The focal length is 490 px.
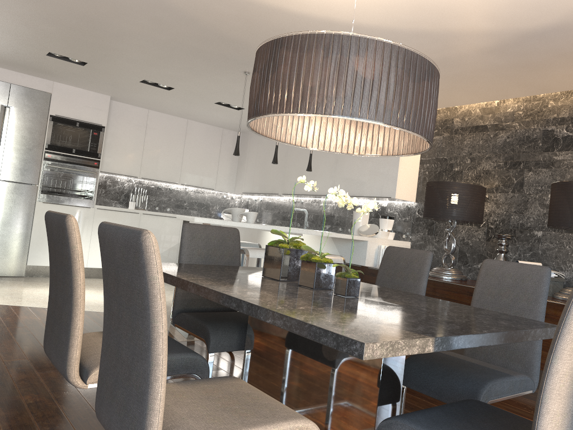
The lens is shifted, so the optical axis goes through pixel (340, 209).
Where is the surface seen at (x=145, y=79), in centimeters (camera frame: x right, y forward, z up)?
(-224, 565, 150)

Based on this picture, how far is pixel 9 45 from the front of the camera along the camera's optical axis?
195 inches

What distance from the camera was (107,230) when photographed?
4.14 feet

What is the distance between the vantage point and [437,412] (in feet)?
5.02

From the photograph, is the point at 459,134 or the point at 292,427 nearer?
the point at 292,427

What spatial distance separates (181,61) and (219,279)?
3.50 metres

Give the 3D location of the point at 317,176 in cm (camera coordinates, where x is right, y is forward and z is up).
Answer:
(-31, 666, 46)

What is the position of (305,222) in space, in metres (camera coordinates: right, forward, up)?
(-0.50, 6.95, -0.18)

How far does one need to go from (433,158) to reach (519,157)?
1.05m

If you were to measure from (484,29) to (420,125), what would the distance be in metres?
1.86

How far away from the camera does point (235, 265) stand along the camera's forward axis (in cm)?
298

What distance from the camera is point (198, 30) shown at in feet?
13.1

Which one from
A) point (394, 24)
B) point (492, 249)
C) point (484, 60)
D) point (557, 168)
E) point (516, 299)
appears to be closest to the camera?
point (516, 299)

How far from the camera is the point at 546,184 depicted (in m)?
4.62

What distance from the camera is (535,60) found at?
3792 mm

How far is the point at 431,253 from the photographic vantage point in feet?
9.36

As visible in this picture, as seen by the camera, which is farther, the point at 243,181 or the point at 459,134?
the point at 243,181

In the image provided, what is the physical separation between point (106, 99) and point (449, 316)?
6.38 meters

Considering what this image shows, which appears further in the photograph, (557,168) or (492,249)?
(492,249)

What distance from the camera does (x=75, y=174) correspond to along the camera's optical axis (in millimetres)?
6483

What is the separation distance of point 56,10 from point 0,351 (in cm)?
260

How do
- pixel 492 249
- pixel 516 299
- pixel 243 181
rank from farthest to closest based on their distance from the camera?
pixel 243 181
pixel 492 249
pixel 516 299

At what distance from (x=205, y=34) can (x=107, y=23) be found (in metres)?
0.82
